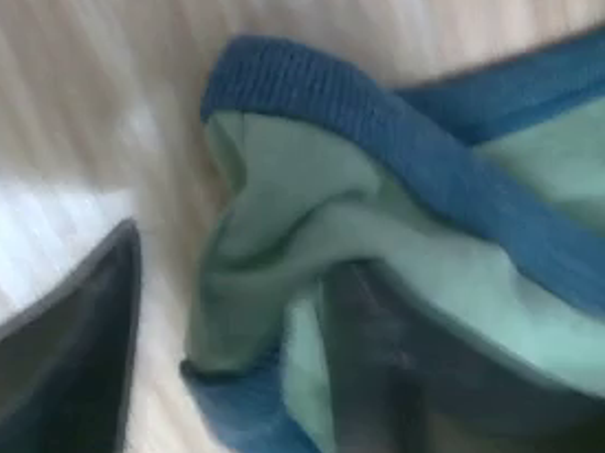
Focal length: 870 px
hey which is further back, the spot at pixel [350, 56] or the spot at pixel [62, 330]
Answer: The spot at pixel [350, 56] is the more distant one.
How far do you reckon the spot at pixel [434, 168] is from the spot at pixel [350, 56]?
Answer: Approximately 1.1 inches.
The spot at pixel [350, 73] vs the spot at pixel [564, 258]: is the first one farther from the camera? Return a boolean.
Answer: false
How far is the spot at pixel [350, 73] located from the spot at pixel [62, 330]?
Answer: I'd say 3.1 inches.
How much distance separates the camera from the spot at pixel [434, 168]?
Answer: 6.5 inches.
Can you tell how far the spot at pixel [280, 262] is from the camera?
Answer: Around 6.1 inches.
